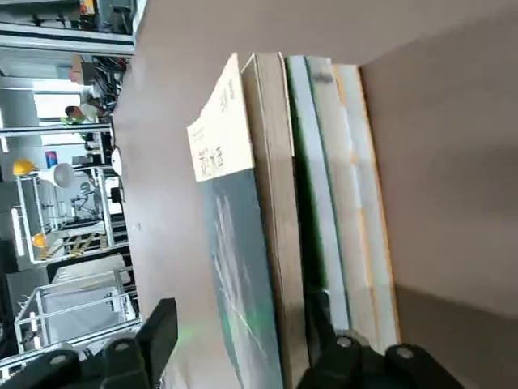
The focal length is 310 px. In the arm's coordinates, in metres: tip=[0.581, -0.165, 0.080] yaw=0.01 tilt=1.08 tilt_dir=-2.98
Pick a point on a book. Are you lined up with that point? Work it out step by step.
Book: pixel (348, 73)
Where the gripper would land, going straight down: (261, 300)
Offset right in the image ≈ -0.005 m, after correcting for the viewing angle (in raw pixels, the point is right of the landing spot)
Offset up in the image ≈ 0.112 m
Image right, in the arm's axes = (cos(yaw), sin(yaw)) = (cos(0.01), sin(0.01)) = (1.000, 0.010)
Image up, in the arm's axes = (-sin(yaw), cos(yaw)) = (-0.010, 1.000)
Move = offset right × image right + offset up × image up = -0.005 × (1.000, 0.010) + 0.112 × (-0.010, 1.000) = (-0.006, 0.112) m
Goal = tip + move = (0.581, -0.165) + (-0.006, 0.112) = (0.575, -0.053) m
Distance to move = √((-0.006)² + 0.112²) = 0.112 m
Lined up (within 0.02 m)? 0.112 ≥ 0.02, so no
